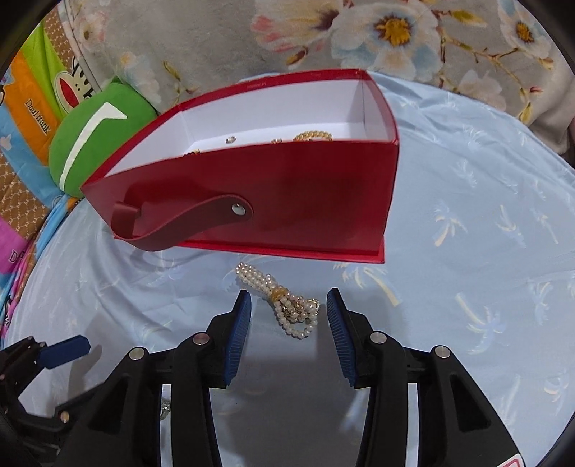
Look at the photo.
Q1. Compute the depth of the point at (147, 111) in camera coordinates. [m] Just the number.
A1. 0.423

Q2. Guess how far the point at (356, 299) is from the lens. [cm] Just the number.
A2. 13.8

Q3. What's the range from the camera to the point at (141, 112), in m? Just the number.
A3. 0.411

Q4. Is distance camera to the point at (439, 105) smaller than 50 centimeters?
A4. yep

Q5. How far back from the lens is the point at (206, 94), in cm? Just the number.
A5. 29.7

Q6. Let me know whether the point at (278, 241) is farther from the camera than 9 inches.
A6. nope

